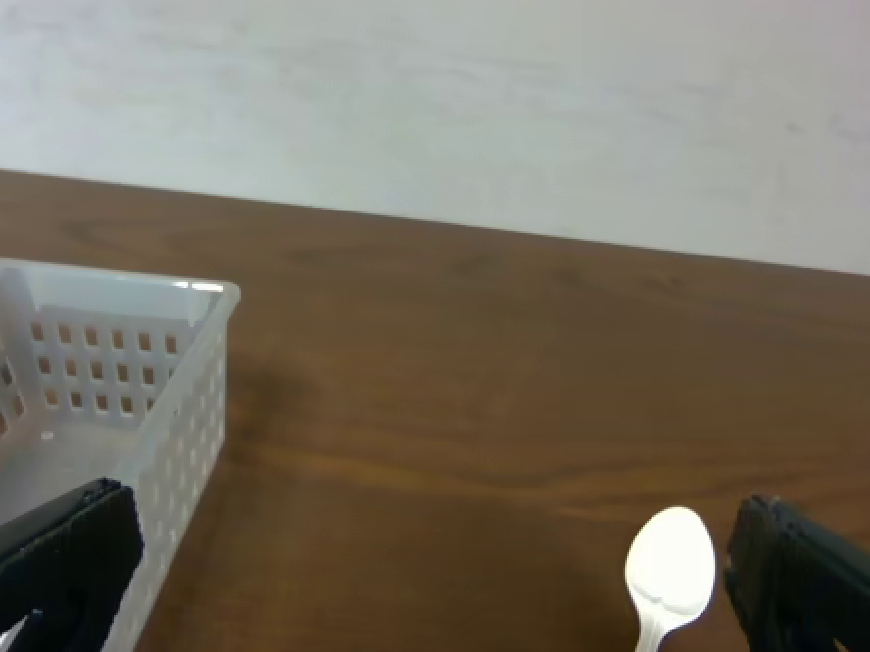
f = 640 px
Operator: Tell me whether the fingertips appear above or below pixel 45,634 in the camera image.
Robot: In the camera image, the fingertips are above pixel 45,634.
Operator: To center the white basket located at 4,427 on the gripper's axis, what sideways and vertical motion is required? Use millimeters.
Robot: Move 226 millimeters to the left and 126 millimeters down.
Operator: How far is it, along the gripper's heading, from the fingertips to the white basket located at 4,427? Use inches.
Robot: Still 8 inches.
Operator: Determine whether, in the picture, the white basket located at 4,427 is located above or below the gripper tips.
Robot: The white basket located at 4,427 appears above the gripper tips in the picture.
